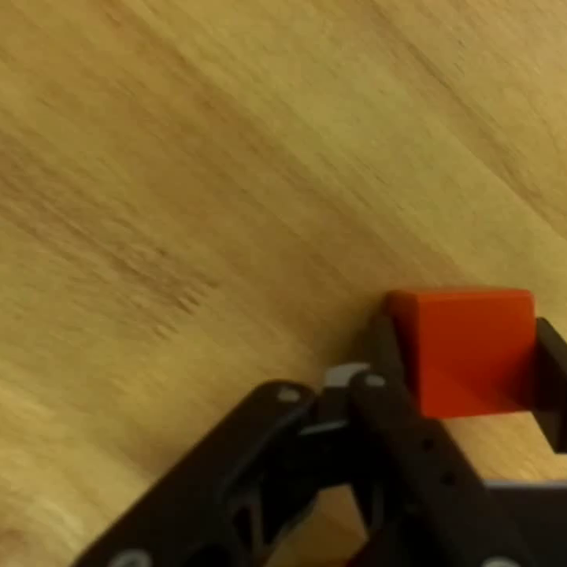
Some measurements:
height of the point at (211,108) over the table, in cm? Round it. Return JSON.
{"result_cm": 0}
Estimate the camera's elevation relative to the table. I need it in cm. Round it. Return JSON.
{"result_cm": 17}
